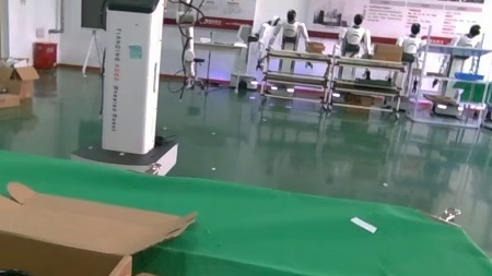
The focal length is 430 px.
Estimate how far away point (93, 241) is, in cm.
47.7
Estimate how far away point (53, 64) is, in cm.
692.3
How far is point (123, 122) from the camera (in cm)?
256.9
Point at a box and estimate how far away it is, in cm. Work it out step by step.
Pixel: (385, 51)
Edge pixels: (375, 51), (402, 54)
Size in pixels = sqrt((402 - 375)^2 + (54 - 51)^2) = 27 px
Actual size ≈ 35.3 cm
Depth = focal length * actual size / size in pixels = 430 * 35.3 / 27 = 562.2 cm
